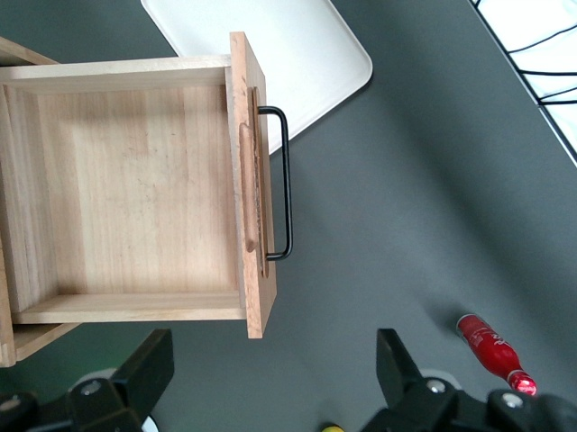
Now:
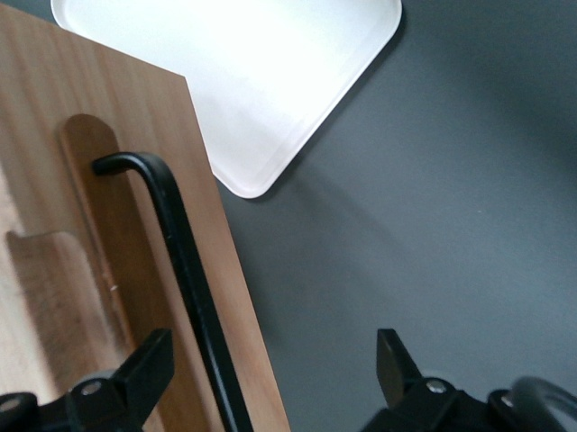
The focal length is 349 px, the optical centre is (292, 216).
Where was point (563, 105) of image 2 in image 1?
[439, 145]
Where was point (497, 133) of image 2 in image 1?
[406, 152]
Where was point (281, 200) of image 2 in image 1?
[277, 164]
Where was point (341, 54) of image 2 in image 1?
[333, 86]
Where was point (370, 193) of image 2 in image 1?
[332, 170]
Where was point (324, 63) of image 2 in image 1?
[322, 88]
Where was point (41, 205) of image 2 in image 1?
[251, 118]
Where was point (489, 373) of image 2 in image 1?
[378, 288]
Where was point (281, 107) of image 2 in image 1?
[290, 106]
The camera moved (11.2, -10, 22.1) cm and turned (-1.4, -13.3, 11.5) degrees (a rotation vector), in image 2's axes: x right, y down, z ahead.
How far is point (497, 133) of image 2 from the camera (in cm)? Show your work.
Same point in image 1: (406, 152)
Lens distortion: small
With the camera's turn undone = (406, 152) rotated by (1.4, 13.3, -11.5) degrees = (487, 103)
Disparity in y = 103 - 133 = -30 px
Pixels from centre = 103 - 216 = -113 px
Depth = (focal length · move down - pixels from centre · move ahead) / disparity = (349 · (-10) - (-113) · 22.1) / (-30) = (-3490 - (-2497.3)) / (-30) = -992.7 / (-30) = 33.1 cm
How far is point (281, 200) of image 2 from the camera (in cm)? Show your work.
Same point in image 1: (277, 164)
Lens distortion: small
With the camera's turn undone = (277, 164) rotated by (1.4, 13.3, -11.5) degrees = (347, 150)
Disparity in x = 347 - 281 = 66 px
Pixels from centre = 347 - 292 = 55 px
Depth = (focal length · move right - pixels from centre · move ahead) / disparity = (349 · 11.2 - 55 · 22.1) / 66 = (3908.8 - 1215.5) / 66 = 2693.3 / 66 = 40.8 cm
